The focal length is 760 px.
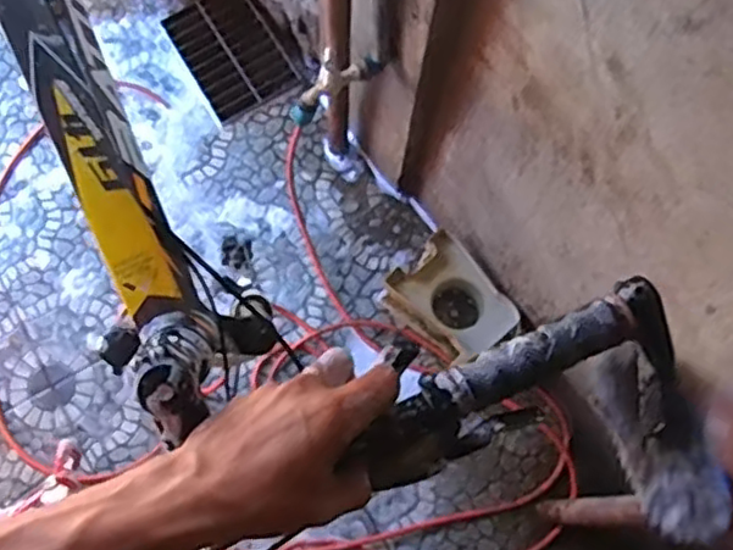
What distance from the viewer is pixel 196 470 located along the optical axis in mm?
398

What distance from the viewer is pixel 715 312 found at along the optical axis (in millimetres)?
904

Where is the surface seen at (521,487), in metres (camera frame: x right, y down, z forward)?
(0.274, 0.384, 1.393)

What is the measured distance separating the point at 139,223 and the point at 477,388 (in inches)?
10.25

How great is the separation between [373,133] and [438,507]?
0.71 m

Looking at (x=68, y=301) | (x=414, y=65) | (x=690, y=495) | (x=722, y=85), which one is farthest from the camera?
(x=68, y=301)

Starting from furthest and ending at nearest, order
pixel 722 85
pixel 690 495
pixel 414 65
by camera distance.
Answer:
1. pixel 414 65
2. pixel 722 85
3. pixel 690 495

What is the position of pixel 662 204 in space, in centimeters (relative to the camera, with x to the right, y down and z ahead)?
(32.8, -7.8, 88.4)

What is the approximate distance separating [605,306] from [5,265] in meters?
1.33

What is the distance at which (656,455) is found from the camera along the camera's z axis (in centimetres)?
53.0

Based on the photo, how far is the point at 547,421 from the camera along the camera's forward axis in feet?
4.68

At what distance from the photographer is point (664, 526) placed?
52.9 cm

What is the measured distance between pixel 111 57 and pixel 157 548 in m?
1.48

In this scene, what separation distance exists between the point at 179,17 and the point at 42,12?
126.2cm

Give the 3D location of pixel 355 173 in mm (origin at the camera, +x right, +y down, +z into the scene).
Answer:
(-28, -210, 1600)

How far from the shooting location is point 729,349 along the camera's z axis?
909 mm

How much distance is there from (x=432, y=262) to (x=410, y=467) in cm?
94.8

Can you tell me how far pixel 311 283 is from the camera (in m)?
1.52

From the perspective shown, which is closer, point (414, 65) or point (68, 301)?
point (414, 65)

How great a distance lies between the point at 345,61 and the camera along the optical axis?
4.050 feet

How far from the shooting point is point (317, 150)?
161.0 centimetres
